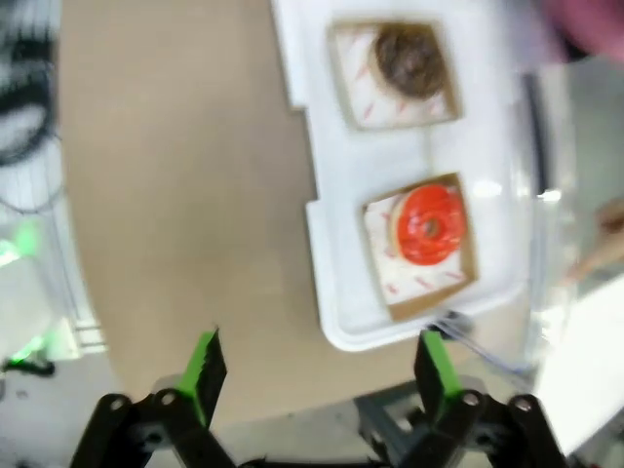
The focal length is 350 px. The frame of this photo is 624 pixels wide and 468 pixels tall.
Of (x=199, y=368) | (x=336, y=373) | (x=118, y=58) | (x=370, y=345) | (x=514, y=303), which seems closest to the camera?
(x=199, y=368)

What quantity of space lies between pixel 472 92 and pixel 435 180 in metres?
0.147

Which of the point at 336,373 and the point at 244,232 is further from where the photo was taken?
the point at 336,373

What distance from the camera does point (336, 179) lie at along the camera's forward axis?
372mm

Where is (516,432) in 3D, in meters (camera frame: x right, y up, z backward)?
(0.057, -0.054, -0.078)

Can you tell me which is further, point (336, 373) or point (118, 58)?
point (336, 373)

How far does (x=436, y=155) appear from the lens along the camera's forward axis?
1.316 feet

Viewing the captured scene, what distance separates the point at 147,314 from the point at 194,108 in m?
0.227

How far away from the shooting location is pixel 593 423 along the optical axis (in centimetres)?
76.4

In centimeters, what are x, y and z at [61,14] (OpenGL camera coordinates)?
(-28.6, 26.0, -26.5)

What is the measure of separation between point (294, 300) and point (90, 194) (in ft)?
0.837

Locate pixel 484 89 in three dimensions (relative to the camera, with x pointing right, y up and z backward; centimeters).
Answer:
(22.9, 20.4, -40.4)

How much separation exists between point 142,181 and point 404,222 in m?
0.278

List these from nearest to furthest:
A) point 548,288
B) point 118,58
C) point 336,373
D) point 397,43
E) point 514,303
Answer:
point 548,288, point 118,58, point 397,43, point 336,373, point 514,303

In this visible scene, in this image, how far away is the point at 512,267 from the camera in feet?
1.487

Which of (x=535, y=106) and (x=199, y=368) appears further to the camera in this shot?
(x=535, y=106)

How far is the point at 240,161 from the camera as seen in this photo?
35.2cm

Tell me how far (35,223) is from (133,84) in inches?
11.50

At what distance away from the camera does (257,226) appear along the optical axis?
1.212 ft

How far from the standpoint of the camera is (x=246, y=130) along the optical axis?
348 millimetres

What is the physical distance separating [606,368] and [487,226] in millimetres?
735

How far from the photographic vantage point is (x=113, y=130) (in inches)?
12.30

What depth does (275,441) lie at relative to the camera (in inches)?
58.37
